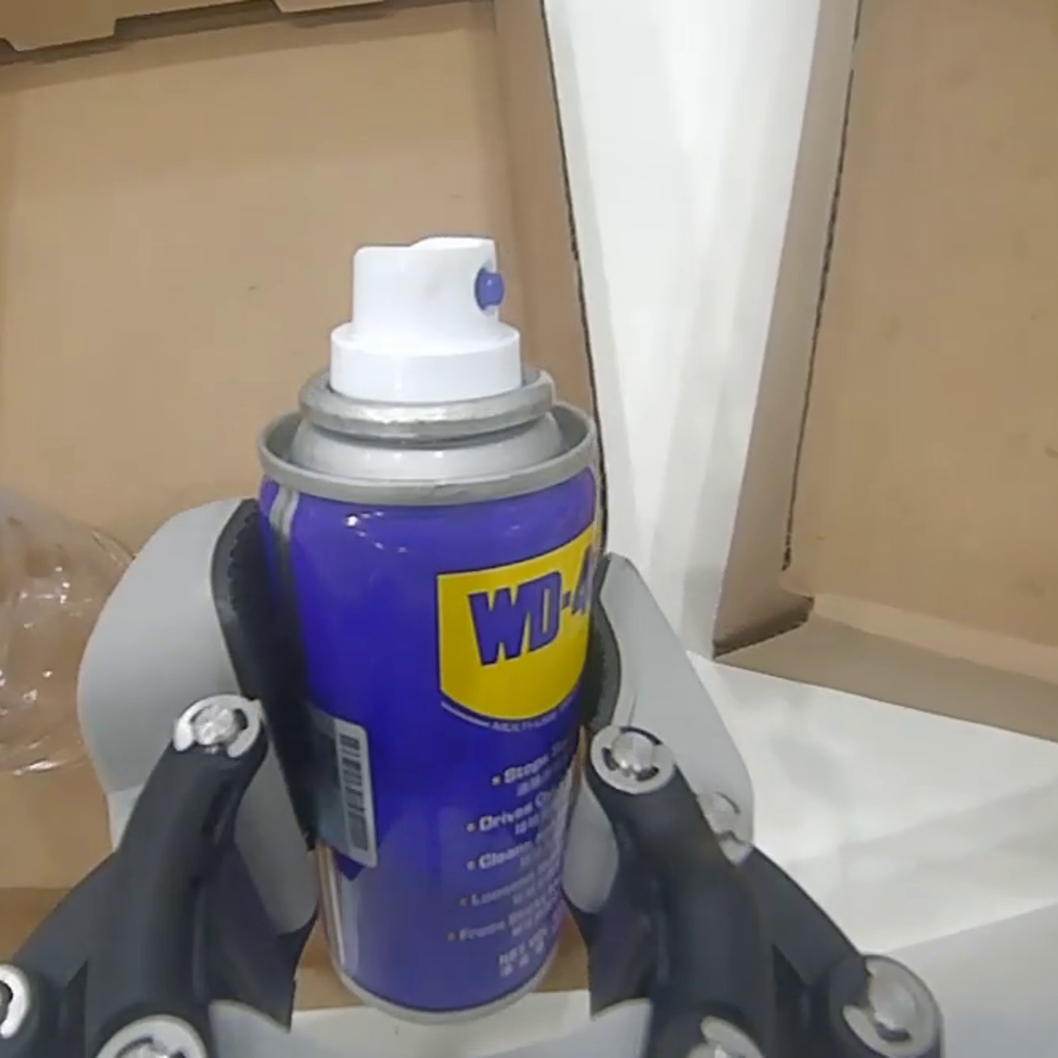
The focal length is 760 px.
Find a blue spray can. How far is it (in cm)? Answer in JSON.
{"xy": [433, 490], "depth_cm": 9.1}
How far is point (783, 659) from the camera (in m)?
0.18
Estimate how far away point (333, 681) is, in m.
0.11
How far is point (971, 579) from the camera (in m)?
0.20
